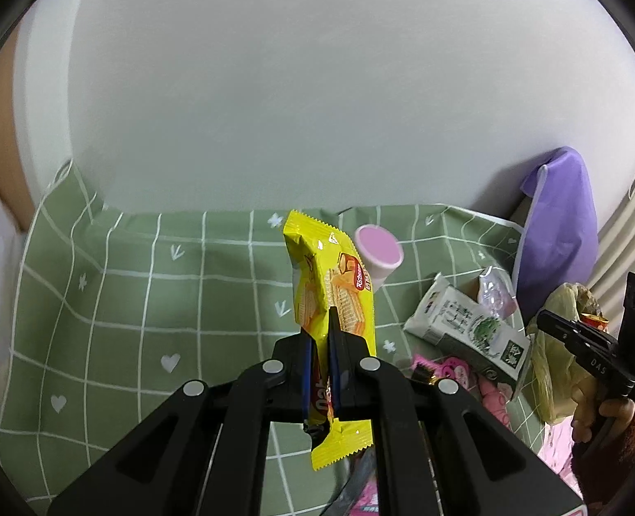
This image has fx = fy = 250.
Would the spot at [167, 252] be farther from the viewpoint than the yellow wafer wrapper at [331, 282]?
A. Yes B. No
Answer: A
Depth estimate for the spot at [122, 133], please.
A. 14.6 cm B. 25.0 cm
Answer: A
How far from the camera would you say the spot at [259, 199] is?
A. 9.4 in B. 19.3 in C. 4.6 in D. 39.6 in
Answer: A
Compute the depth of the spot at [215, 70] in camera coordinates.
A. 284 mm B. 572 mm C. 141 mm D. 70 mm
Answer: C
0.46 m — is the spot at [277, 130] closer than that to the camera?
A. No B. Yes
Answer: B
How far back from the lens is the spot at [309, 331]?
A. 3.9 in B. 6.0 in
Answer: A
